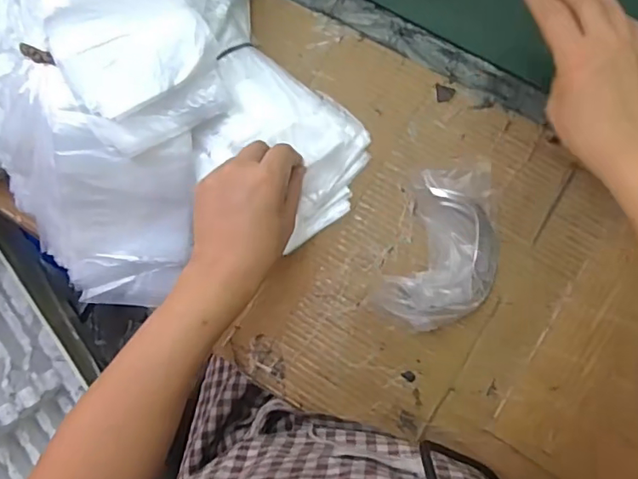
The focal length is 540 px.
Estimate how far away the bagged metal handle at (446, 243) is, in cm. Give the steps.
Edge pixels: (479, 162), (423, 331)
True size ≈ 15.0 cm
Size in the image = sqrt((479 - 423)^2 + (331 - 162)^2) = 178 px
Depth = focal length * true size / size in the image = 540 * 15.0 / 178 = 45.5 cm
